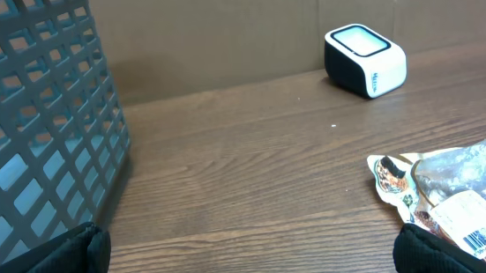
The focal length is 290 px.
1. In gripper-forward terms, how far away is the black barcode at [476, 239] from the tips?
88 mm more.
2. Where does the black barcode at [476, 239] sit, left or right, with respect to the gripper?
I'm going with right.
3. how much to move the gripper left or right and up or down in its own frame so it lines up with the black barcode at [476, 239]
It's 177 mm right and 91 mm down.
